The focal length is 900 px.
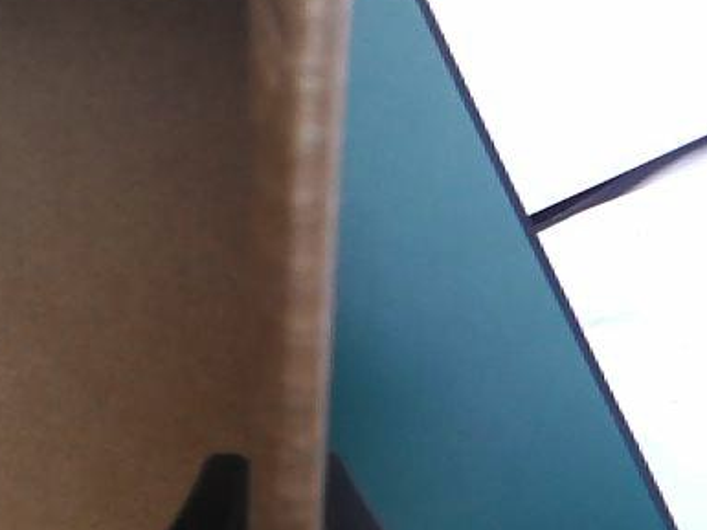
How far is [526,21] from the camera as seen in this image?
10.02 inches

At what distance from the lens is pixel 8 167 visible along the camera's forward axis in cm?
15.5

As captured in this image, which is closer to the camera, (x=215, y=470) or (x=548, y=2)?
(x=215, y=470)

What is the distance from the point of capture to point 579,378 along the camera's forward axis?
0.234 metres

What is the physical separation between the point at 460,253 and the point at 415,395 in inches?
1.46

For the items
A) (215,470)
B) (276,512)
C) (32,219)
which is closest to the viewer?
(276,512)

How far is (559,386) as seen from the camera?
234mm

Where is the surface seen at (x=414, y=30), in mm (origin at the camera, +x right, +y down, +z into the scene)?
(15, -58, 228)

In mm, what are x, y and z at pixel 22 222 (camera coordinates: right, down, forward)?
(-59, -8, 157)

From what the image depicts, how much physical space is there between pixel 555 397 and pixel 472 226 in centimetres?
4.8

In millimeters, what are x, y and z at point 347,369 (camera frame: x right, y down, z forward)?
(-1, 26, 228)

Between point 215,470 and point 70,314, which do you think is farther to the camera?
point 70,314

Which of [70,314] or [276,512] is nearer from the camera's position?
[276,512]

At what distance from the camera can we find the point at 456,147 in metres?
0.230

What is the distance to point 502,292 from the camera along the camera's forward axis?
0.232 m

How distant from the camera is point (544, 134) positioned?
0.258 m

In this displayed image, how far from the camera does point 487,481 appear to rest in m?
0.232

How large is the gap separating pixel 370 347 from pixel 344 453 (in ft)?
0.091

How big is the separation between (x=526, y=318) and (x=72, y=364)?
117 mm

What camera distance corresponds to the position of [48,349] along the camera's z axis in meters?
0.163

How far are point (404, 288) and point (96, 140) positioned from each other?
0.099 meters

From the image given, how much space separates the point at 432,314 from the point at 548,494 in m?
0.054

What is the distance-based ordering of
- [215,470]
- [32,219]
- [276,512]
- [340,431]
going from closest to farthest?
[276,512], [215,470], [32,219], [340,431]
